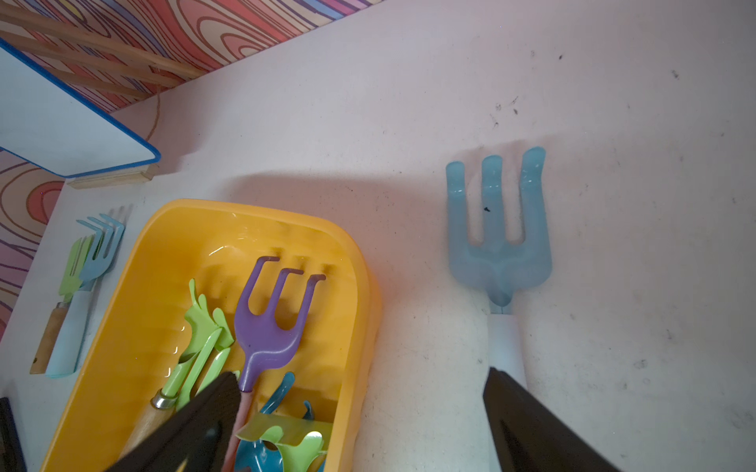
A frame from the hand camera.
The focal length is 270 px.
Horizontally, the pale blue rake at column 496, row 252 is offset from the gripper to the right.
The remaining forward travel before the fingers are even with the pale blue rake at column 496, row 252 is 10.4 cm.
